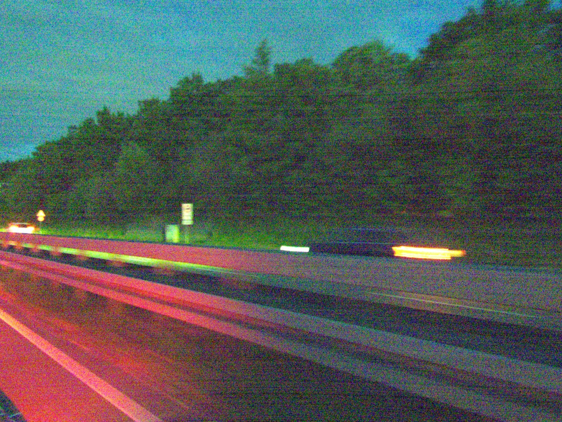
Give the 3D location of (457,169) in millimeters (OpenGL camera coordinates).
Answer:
(8475, 1956, -17343)

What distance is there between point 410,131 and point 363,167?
3.39 meters

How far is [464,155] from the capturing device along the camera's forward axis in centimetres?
1810

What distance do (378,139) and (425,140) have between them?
10.4 feet

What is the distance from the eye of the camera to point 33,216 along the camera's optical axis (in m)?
52.8

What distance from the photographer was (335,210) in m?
23.8

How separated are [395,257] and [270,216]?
1771 centimetres

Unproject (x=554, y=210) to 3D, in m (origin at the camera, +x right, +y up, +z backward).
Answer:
(12.01, 0.02, -16.02)

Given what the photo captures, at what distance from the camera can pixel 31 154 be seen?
64.1 meters

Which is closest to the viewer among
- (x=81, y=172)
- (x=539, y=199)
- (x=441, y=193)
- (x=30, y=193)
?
(x=539, y=199)

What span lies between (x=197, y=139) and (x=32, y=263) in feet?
99.6

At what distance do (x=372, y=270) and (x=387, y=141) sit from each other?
13.0 meters

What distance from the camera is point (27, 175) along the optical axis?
5299 cm

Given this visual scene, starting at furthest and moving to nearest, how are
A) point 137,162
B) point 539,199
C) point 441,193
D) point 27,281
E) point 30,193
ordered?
point 30,193 > point 137,162 > point 441,193 > point 539,199 > point 27,281

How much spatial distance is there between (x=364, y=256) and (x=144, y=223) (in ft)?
97.9

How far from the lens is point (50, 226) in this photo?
4987 cm

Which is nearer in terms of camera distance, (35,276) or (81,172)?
(35,276)

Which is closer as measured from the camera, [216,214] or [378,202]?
[378,202]

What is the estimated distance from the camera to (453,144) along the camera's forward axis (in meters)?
20.5

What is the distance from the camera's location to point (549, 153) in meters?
15.7

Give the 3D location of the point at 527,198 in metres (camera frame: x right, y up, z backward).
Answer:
(11.29, 0.57, -16.69)

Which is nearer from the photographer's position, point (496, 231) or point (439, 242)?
point (439, 242)

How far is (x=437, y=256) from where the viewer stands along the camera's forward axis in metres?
8.38
